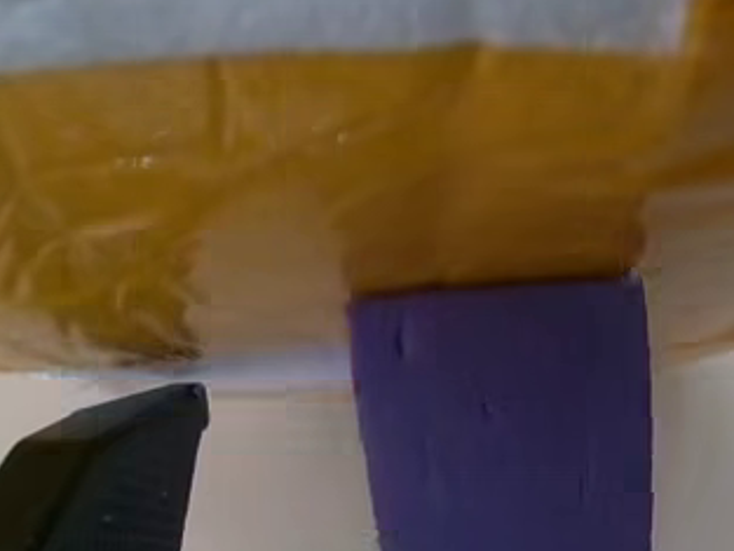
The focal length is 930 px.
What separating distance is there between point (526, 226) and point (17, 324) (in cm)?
5.8

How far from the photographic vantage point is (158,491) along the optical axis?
0.087 metres

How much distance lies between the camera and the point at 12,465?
76 mm

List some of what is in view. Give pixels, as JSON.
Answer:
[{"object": "box", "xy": [390, 59]}]

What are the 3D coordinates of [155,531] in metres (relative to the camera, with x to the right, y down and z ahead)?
(-0.020, 0.024, 0.086)

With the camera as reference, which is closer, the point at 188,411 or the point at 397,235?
the point at 397,235

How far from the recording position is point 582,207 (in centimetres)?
6.2

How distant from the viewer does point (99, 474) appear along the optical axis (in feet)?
0.248

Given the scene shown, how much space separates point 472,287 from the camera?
3.15 inches

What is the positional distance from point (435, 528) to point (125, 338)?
52 millimetres

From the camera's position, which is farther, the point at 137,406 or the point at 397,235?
the point at 137,406

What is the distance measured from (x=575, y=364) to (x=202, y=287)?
0.033m

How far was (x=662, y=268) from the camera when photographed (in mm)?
84

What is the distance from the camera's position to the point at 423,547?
0.080m

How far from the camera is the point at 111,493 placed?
7.7 centimetres

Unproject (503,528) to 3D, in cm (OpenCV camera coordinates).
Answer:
(1.2, 2.2, 8.0)
